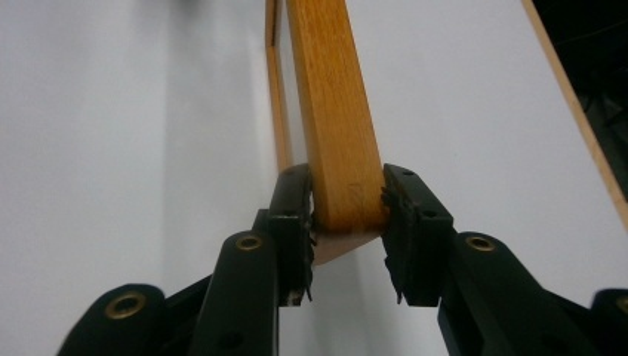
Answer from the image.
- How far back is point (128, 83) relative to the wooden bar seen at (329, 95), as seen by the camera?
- About 10.2 cm further away.
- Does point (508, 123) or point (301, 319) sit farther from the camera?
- That's point (508, 123).
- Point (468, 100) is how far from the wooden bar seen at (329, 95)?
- Estimated: 24.9 cm.
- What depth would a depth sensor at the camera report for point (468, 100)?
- Looks like 30.4 cm.
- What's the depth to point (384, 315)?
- That's 20.5 cm.
